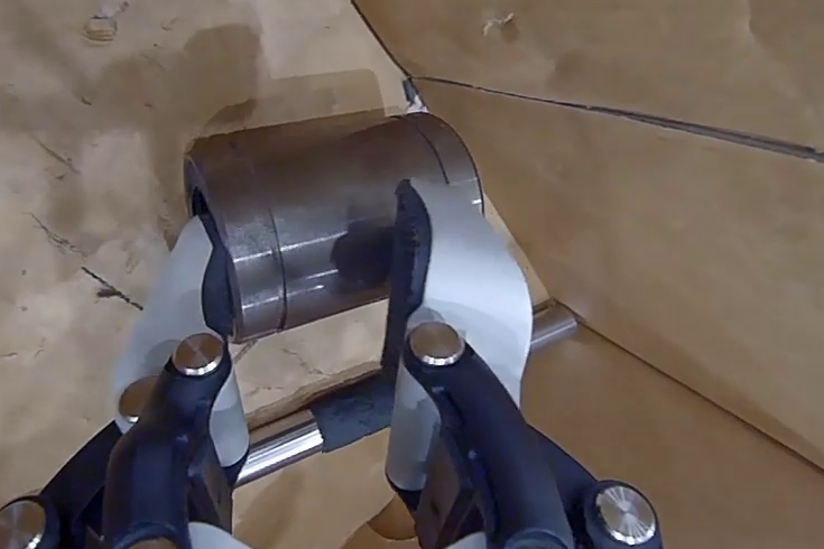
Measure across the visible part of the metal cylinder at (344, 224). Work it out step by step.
True size ≈ 5.1 cm
Edges: (310, 122), (370, 301)
Apparent size = √((370 − 310)² + (301 − 122)²) = 189 px
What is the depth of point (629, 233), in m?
0.144
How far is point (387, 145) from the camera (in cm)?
14.7
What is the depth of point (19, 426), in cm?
15.5
